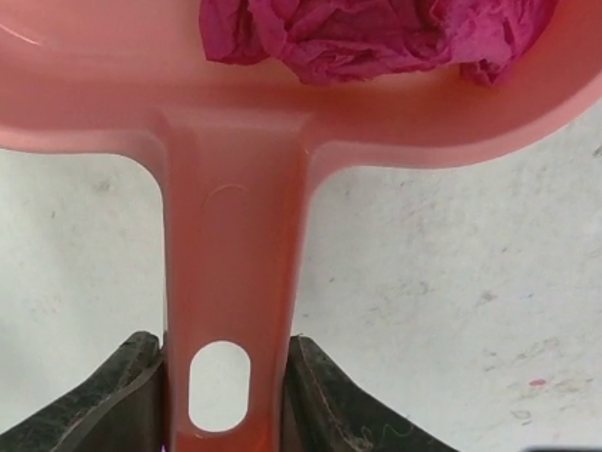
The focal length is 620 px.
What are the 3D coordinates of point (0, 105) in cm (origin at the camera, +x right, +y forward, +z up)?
(-5.0, 10.0, 2.0)

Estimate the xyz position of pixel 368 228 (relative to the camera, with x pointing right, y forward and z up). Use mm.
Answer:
(18, 177, -1)

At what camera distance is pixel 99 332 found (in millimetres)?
199

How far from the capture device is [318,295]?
193 mm

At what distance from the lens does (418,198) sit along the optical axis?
0.17 meters

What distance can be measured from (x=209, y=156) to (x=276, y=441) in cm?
6.1

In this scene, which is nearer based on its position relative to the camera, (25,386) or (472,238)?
(472,238)

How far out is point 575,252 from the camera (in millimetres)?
188

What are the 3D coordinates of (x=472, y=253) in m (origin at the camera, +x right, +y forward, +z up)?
(0.049, 0.185, -0.008)

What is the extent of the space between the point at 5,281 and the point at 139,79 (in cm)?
9.6

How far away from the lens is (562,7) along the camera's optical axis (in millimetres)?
118

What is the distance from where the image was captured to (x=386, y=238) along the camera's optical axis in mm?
180

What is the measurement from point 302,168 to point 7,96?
0.05 metres

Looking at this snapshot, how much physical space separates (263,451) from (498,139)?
7.4 cm

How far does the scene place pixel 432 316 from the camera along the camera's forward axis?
20.3cm

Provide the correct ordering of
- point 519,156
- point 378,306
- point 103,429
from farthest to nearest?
point 378,306 → point 519,156 → point 103,429

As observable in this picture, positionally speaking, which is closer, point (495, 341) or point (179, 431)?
point (179, 431)

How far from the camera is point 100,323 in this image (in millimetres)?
196

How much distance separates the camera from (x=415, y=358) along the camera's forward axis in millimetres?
216

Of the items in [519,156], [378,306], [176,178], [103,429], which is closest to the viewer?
[103,429]

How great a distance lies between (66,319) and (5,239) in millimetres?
36

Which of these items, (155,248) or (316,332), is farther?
(316,332)

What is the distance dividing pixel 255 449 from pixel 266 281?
39 millimetres
